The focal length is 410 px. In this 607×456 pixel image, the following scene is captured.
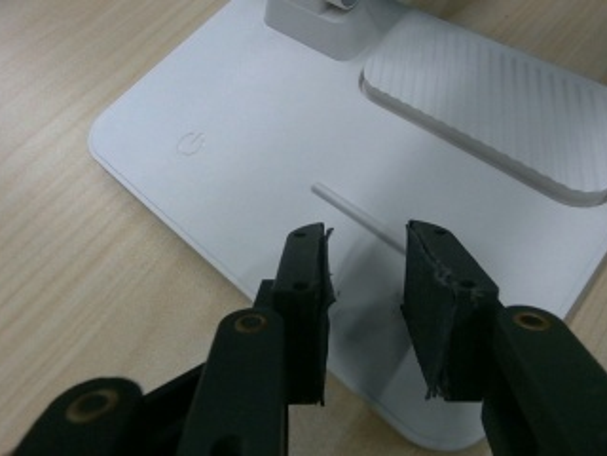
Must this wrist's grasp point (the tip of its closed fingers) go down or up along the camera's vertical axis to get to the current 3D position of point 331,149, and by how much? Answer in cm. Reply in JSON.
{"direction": "up", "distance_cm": 3.4}

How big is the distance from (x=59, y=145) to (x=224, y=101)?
78 millimetres

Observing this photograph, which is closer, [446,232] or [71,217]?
[446,232]

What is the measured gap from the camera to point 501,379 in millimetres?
64

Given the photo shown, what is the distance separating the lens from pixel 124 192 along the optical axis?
16.6 centimetres

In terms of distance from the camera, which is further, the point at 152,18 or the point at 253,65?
the point at 152,18

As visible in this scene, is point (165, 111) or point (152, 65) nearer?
point (165, 111)

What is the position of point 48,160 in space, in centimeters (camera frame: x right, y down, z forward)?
(-10.7, -2.8, 18.1)

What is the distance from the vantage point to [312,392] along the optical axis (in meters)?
0.074

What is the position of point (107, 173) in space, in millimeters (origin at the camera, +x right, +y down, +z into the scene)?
(-79, -22, 172)

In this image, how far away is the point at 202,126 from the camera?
161 millimetres

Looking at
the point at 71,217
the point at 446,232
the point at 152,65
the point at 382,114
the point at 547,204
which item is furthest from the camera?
the point at 152,65

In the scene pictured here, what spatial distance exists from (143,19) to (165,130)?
0.091 m

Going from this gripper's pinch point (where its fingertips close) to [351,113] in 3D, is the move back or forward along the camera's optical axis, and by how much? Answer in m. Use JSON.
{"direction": "forward", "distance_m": 0.032}

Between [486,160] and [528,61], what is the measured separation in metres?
0.040

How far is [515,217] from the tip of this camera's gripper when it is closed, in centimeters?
4.9

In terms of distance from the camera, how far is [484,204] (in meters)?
0.119

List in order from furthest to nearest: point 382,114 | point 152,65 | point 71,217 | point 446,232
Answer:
point 152,65, point 71,217, point 382,114, point 446,232

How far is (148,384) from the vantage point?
0.418 feet

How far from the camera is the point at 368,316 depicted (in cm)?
10.2

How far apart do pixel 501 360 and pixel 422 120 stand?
9.4cm

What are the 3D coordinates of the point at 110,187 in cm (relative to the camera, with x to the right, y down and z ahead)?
(-7.5, -1.6, 16.8)

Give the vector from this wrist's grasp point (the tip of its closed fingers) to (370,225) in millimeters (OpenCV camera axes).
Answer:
(1, -8, 5)

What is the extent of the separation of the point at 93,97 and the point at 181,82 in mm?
50

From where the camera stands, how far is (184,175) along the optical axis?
0.153m

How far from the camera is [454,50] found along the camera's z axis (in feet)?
0.476

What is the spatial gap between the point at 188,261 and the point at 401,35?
0.378 feet
